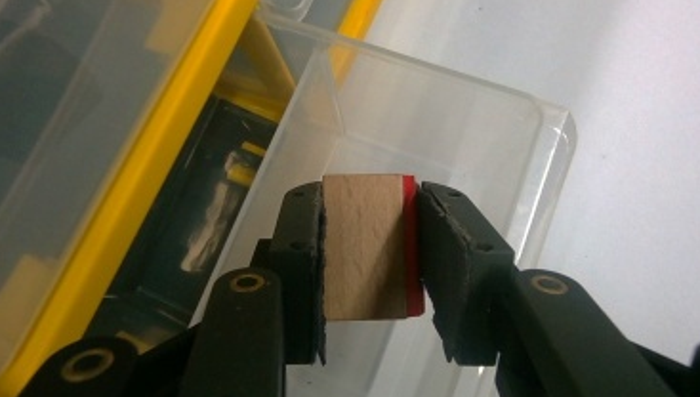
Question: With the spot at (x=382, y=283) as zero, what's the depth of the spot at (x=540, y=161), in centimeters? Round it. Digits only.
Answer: 2

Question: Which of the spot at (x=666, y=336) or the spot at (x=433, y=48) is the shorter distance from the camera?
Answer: spot at (x=666, y=336)

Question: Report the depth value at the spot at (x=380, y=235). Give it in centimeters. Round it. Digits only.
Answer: 9

